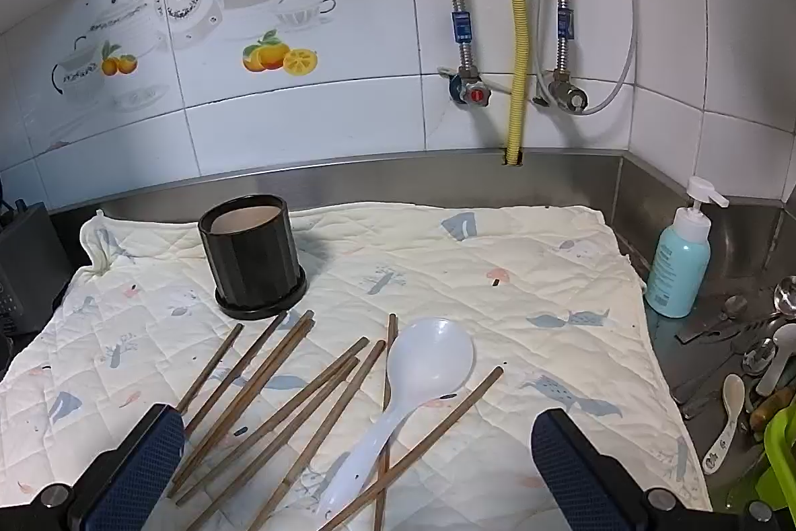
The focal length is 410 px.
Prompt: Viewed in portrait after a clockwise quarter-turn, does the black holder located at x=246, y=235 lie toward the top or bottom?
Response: Top.

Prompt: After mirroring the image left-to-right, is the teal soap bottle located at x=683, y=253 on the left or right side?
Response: Left.

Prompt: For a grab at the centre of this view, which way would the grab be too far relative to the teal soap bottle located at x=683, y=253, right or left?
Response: Left.

